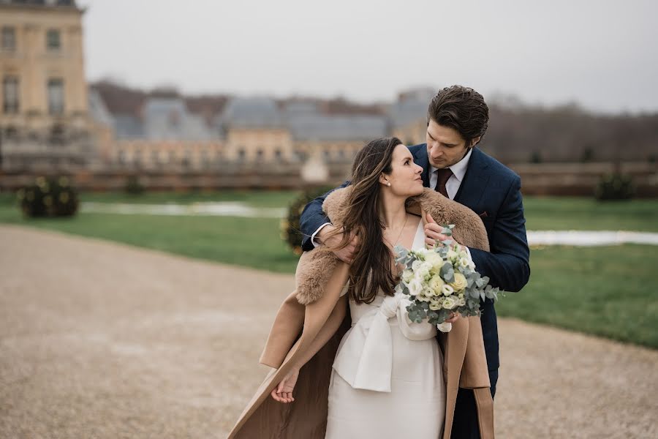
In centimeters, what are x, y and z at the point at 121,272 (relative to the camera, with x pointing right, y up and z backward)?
(-409, -105, -1145)

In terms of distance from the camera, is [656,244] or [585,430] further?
[656,244]

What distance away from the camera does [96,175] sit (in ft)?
104

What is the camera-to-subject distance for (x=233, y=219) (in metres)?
20.0

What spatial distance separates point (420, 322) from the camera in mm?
2477

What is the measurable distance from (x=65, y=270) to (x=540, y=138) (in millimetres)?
38150

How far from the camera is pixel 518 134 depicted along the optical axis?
4272 centimetres

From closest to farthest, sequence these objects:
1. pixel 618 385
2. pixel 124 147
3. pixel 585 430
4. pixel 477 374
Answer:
pixel 477 374
pixel 585 430
pixel 618 385
pixel 124 147

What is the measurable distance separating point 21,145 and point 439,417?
36.7 m

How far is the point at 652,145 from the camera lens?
121 feet

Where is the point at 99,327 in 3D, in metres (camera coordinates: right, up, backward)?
(-3.02, -1.42, -7.65)

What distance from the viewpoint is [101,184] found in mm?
31203

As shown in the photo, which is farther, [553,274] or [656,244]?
[656,244]

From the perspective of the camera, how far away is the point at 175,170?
33.1 m

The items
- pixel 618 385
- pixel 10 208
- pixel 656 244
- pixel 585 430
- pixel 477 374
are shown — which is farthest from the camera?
pixel 10 208

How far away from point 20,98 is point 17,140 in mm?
4006

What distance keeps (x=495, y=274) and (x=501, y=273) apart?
33mm

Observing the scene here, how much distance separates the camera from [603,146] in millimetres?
39594

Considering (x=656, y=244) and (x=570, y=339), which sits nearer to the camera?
(x=570, y=339)

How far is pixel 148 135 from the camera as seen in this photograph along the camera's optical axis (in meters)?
56.7

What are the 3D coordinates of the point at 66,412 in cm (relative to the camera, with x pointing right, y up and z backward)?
(-217, -159, -479)

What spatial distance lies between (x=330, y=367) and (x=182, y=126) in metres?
56.9

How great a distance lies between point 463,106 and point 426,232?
0.59 metres
